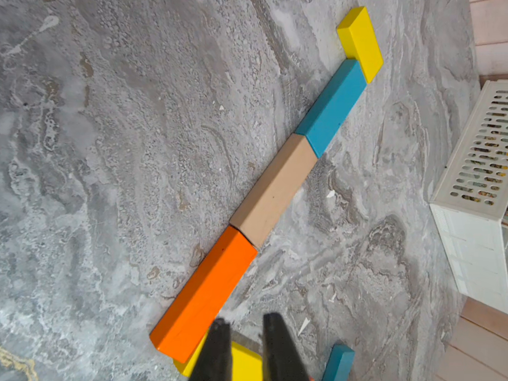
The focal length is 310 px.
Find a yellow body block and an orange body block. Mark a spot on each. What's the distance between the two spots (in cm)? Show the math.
Yellow body block: pixel (355, 28), depth: about 28.0 cm
Orange body block: pixel (176, 336), depth: about 20.9 cm
Offset across the image: about 26.3 cm
Depth offset = 28.0 - 20.9 = 7.1 cm
Straight-line distance = sqrt(offset across the image^2 + depth offset^2) = sqrt(26.3^2 + 7.1^2) = 27.2 cm
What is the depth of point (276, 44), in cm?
24.4
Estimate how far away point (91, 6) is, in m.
0.163
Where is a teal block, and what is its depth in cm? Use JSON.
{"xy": [321, 123], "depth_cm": 27.0}
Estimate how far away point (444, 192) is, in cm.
47.6
